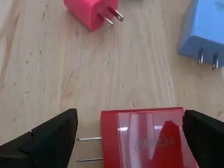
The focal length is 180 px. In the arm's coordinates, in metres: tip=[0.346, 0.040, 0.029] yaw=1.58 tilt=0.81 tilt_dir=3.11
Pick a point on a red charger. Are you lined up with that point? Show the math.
Red charger: pixel (149, 143)
Where the gripper would land if lowered straight down: (127, 119)
Offset right in the picture ≈ 0.013 m
Offset up in the picture ≈ -0.015 m
Picture right, in the arm's axes = (cos(yaw), sin(yaw)) = (cos(1.58), sin(1.58)) = (-0.009, 1.000)
Picture up, in the arm's axes = (-sin(yaw), cos(yaw)) = (-1.000, -0.009)
Move = offset right × picture right + offset up × picture up = 0.013 × (-0.009, 1.000) + (-0.015) × (-1.000, -0.009) = (0.015, 0.013) m
New position = tip + move = (0.346, 0.040) + (0.015, 0.013) = (0.361, 0.053) m
Distance to move = √(0.015² + 0.013²) = 0.01985 m
Lined up (within 0.02 m)? 0.01985 < 0.02, so yes
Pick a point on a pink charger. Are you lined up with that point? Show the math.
Pink charger: pixel (89, 2)
Where the gripper would land if lowered straight down: (127, 119)
Offset right in the picture ≈ -0.028 m
Offset up in the picture ≈ 0.088 m
Picture right, in the arm's axes = (cos(yaw), sin(yaw)) = (cos(1.58), sin(1.58)) = (-0.009, 1.000)
Picture up, in the arm's axes = (-sin(yaw), cos(yaw)) = (-1.000, -0.009)
Move = offset right × picture right + offset up × picture up = -0.028 × (-0.009, 1.000) + 0.088 × (-1.000, -0.009) = (-0.088, -0.029) m
New position = tip + move = (0.346, 0.040) + (-0.088, -0.029) = (0.258, 0.011) m
Distance to move = √((-0.088)² + (-0.029)²) = 0.093 m
Lined up (within 0.02 m)? 0.093 ≥ 0.02, so no
